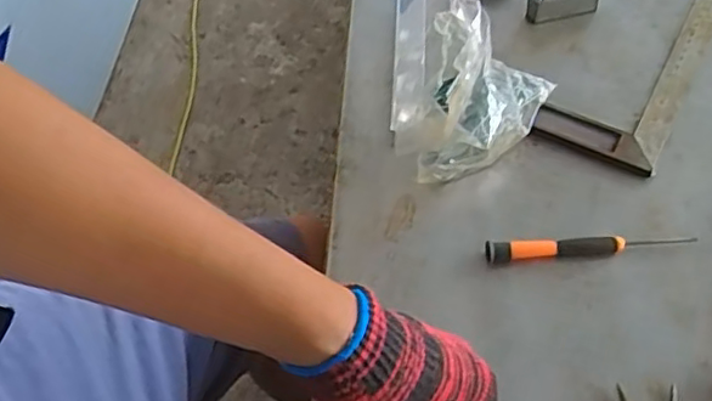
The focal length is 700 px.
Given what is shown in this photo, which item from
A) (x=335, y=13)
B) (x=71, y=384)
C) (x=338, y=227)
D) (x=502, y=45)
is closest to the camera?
(x=71, y=384)

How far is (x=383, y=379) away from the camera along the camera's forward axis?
13.43 inches

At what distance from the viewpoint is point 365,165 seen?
55.2 cm

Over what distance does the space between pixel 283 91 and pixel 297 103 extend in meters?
0.04

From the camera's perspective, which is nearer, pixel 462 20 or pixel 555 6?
pixel 462 20

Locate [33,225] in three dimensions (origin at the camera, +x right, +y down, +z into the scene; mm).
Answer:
(-137, 10, 315)

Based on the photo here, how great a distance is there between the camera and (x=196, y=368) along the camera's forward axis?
56.0 cm

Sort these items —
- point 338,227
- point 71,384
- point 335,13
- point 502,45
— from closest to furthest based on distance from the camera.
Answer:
1. point 71,384
2. point 338,227
3. point 502,45
4. point 335,13

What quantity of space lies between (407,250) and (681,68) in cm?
27.5

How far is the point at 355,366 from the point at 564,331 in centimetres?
19.0

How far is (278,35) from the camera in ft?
5.41

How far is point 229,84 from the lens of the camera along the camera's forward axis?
161.4 centimetres

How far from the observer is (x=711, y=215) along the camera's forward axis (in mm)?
488

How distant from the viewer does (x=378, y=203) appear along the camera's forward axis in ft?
1.75

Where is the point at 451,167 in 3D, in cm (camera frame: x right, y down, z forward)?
(7.2, -2.5, 52.4)

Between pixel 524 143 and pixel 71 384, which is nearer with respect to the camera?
pixel 71 384

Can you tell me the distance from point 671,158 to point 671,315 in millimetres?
124

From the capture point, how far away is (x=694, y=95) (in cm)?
53.9

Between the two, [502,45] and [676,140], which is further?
[502,45]

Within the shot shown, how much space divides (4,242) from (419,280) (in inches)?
10.56

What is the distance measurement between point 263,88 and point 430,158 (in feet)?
3.56

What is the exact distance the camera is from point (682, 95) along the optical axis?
539 millimetres

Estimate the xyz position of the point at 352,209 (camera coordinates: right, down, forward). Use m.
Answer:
(-0.002, 0.007, 0.533)
